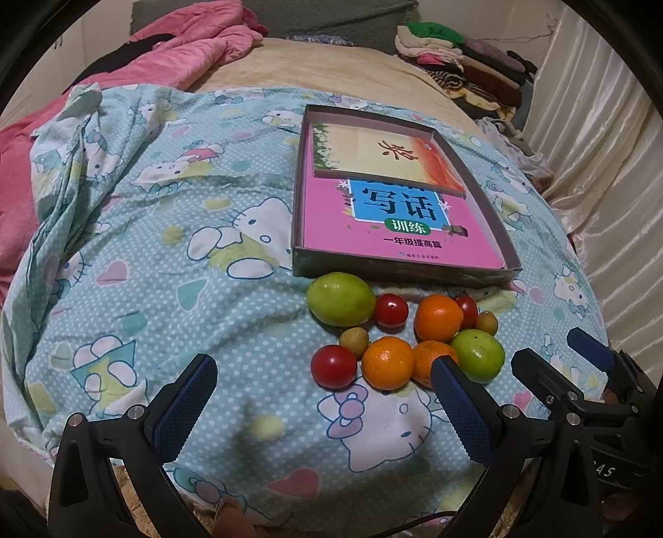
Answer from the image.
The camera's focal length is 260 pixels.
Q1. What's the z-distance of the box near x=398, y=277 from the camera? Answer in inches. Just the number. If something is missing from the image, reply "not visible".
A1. 7.9

